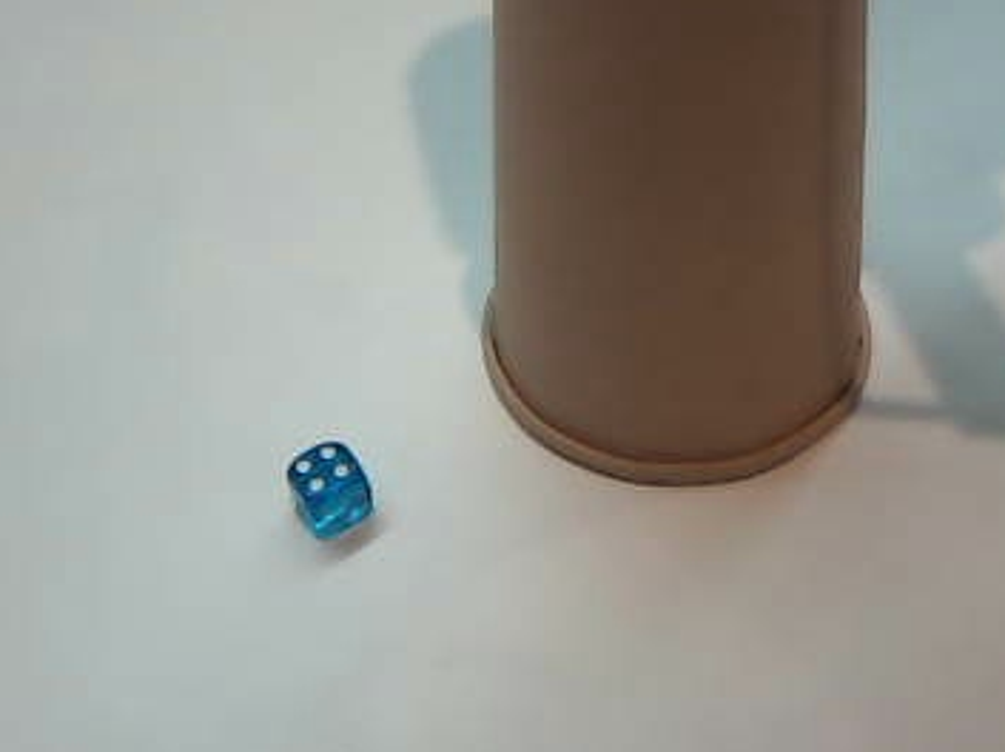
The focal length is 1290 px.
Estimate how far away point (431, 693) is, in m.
0.204
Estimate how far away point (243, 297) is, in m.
0.267
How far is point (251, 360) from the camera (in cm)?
25.5
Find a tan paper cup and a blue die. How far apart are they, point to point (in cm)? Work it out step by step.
Tan paper cup: pixel (676, 340), depth ≈ 20.7 cm
Blue die: pixel (328, 482), depth ≈ 21.8 cm
Difference across the image ≈ 6.2 cm
Depth difference = 21.8 − 20.7 = 1.1 cm
Straight-line distance = √(difference across the image² + depth difference²) = √(6.2² + 1.1²) = 6.3 cm
